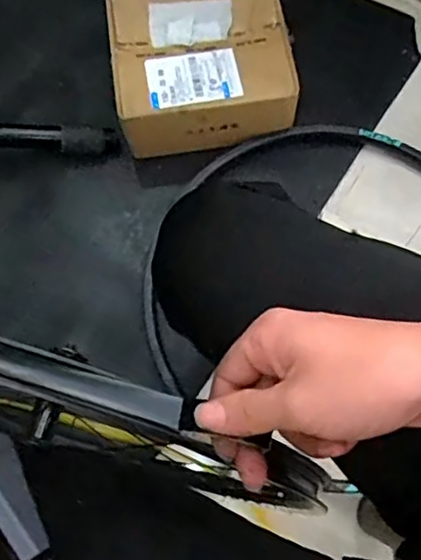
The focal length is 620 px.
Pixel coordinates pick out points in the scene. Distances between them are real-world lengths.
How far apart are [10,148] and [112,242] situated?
0.736ft

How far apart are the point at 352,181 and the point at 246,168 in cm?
17.6

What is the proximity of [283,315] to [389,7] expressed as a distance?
1032 millimetres

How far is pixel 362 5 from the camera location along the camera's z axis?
1.168 m

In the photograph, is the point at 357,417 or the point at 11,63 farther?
the point at 11,63

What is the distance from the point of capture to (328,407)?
0.285 metres

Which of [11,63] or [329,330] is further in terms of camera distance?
[11,63]

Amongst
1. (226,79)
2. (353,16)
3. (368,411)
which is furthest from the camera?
(353,16)

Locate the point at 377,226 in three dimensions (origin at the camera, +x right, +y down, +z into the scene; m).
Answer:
(0.275, -0.089, 1.026)

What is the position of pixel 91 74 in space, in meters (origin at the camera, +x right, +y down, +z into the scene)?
(-0.201, -0.346, 1.038)

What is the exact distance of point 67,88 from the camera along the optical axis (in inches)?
40.83

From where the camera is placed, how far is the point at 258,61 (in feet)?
3.161

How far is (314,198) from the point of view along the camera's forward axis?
3.494 feet

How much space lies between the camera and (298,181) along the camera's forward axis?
3.453 ft

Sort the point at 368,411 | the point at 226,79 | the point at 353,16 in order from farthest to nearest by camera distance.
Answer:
the point at 353,16, the point at 226,79, the point at 368,411

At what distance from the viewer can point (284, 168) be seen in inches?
41.03

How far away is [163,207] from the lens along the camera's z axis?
39.94 inches

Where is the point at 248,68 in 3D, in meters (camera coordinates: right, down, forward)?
(0.060, -0.330, 0.960)

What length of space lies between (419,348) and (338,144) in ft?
2.617

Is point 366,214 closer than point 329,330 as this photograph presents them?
No

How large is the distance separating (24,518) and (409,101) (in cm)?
96.7

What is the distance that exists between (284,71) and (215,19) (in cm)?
14.3

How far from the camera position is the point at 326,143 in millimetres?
1024
